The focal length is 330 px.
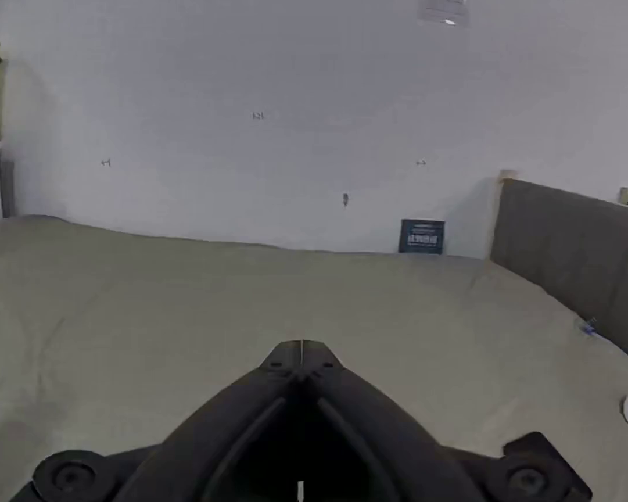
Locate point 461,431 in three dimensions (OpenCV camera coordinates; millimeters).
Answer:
(211, 269, 410)

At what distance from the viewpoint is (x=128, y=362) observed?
48.8 centimetres

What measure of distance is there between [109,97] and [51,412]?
121.4 cm

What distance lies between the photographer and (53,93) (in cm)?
105.3

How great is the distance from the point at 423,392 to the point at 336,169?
0.86 metres

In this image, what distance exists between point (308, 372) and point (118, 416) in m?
0.44

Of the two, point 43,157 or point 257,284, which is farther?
point 43,157

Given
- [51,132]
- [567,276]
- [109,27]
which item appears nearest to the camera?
[567,276]

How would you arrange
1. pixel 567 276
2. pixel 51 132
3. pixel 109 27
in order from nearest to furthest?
pixel 567 276, pixel 109 27, pixel 51 132

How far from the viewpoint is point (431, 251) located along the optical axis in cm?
126.3

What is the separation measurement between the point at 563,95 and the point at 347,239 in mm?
1153

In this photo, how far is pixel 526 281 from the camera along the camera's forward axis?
85.4cm

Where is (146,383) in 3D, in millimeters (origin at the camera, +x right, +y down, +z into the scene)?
(-257, 216, 455)

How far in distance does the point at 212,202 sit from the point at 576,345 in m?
1.21

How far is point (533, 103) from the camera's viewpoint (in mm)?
1074

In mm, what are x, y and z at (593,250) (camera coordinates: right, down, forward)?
(671, 28, 614)

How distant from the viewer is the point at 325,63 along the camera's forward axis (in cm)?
104.9

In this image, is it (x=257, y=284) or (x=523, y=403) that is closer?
(x=523, y=403)

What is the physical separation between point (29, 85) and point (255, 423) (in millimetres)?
1822

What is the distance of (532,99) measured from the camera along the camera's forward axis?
3.511 ft

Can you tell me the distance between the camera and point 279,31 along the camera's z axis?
3.307 feet

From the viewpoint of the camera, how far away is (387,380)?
1.727 feet
